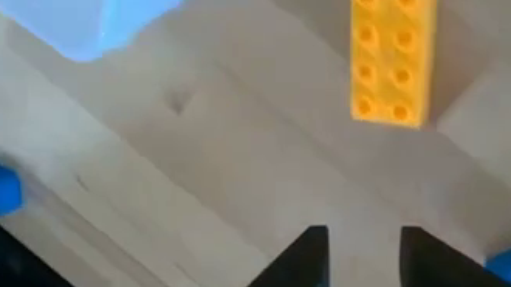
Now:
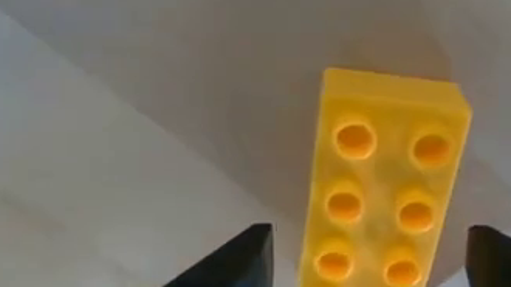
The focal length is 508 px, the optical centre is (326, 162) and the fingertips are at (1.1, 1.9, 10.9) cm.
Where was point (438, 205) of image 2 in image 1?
[417, 33]
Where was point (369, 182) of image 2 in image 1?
[377, 20]
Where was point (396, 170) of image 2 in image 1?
[390, 11]
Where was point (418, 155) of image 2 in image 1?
[401, 2]
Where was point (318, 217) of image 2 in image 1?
[354, 43]
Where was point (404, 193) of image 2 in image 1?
[397, 26]
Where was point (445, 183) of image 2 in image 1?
[418, 19]
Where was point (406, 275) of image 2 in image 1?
[405, 79]
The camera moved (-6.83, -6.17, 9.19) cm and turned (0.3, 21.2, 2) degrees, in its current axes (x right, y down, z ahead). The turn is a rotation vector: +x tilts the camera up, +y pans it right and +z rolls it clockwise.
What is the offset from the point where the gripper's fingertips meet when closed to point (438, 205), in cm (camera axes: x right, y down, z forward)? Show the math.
Same point in image 1: (417, 33)
Lens distortion: small
Without the rotation = (417, 33) rotated by (-0.3, -21.2, -2) degrees = (222, 35)
Disparity in x = 222 - 438 = -216 px
Pixels from centre = 222 - 326 = -104 px
Depth = (focal length * move right - pixels from centre * move ahead) / disparity = (508 * (-6.83) - (-104) * 9.19) / (-216) = (-3469.64 - (-955.76)) / (-216) = -2513.88 / (-216) = 11.6 cm
Right of the camera = (x - centre x) * depth / focal length = (438 - 326) * 11.6 / 508 = 2.6 cm
Down from the camera = (y - centre y) * depth / focal length = (205 - 162) * 11.6 / 508 = 1.0 cm
Offset = (right, down, depth) - fingertips = (2.6, 1.0, 11.6) - (1.1, 1.9, 10.9) = (1.5, -0.9, 0.7) cm
Between the fingers? maybe
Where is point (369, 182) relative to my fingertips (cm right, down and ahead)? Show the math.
Same point in image 1: (377, 20)
Lens distortion: small
Without the rotation = (377, 20) rotated by (-0.3, -21.2, -2) degrees = (180, 20)
Disparity in x = 180 - 369 = -189 px
Pixels from centre = 180 - 326 = -146 px
Depth = (focal length * move right - pixels from centre * move ahead) / disparity = (508 * (-6.83) - (-146) * 9.19) / (-189) = (-3469.64 - (-1341.74)) / (-189) = -2127.9 / (-189) = 11.3 cm
Right of the camera = (x - centre x) * depth / focal length = (369 - 326) * 11.3 / 508 = 1.0 cm
Down from the camera = (y - centre y) * depth / focal length = (182 - 162) * 11.3 / 508 = 0.4 cm
Offset = (right, down, depth) - fingertips = (1.0, 0.4, 11.3) - (1.1, 1.9, 10.9) = (-0.1, -1.5, 0.4) cm
Between the fingers? maybe
